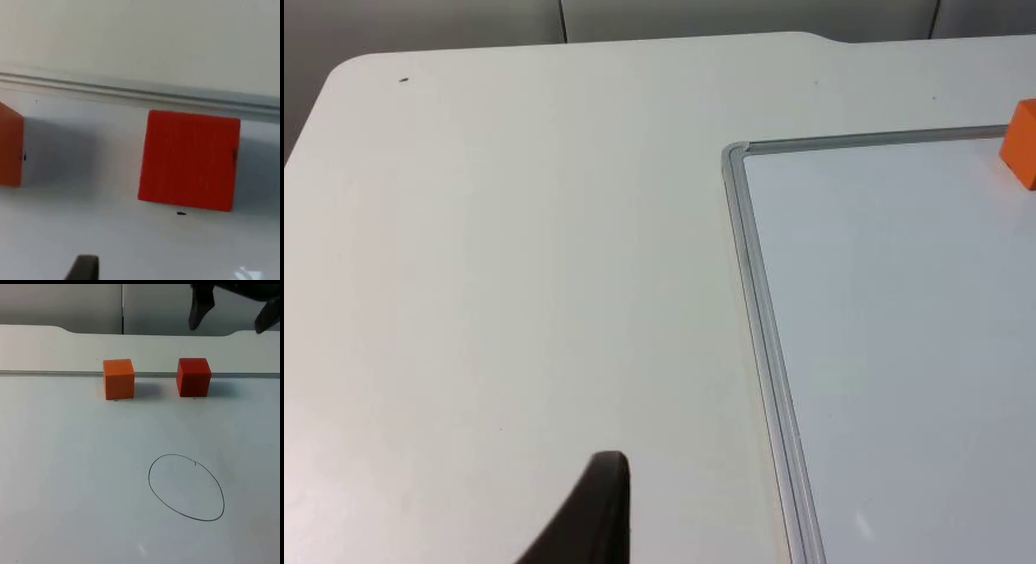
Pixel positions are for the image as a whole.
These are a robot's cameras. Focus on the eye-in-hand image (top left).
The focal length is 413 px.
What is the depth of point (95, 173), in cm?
26.3
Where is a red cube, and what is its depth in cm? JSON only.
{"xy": [190, 159], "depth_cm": 20.3}
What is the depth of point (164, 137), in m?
0.206
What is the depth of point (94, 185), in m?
0.263
